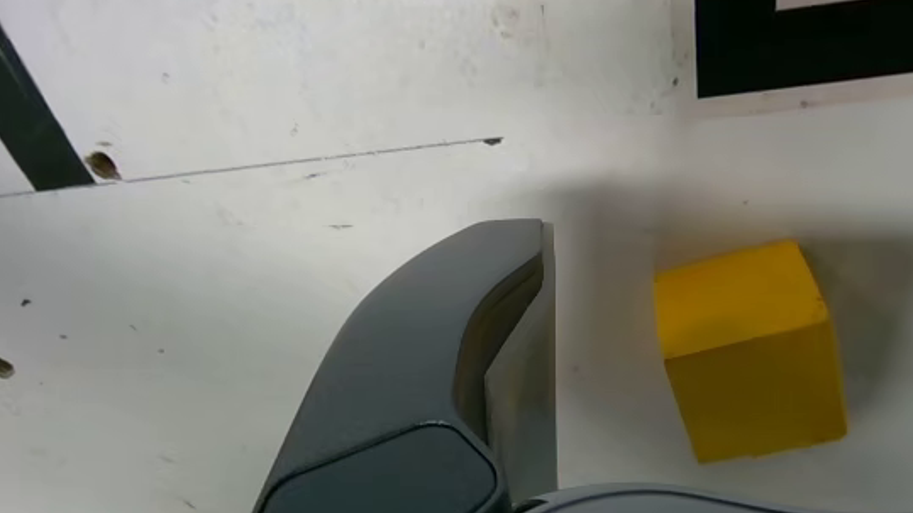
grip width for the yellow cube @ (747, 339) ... 1.5 inches.
